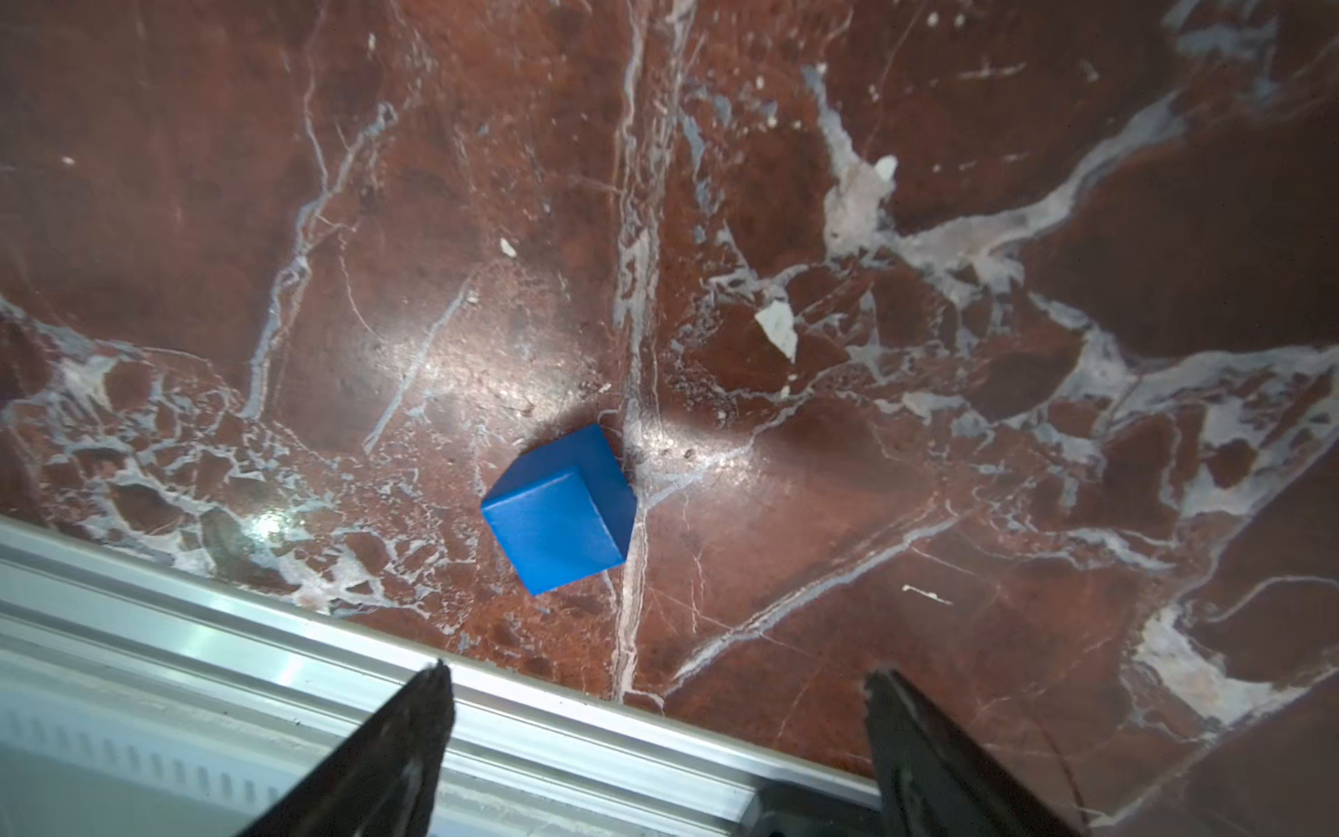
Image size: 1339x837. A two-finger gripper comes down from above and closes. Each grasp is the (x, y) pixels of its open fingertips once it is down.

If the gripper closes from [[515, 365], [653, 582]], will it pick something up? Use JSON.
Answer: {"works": true}

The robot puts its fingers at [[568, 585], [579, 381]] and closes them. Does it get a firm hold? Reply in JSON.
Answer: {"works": true}

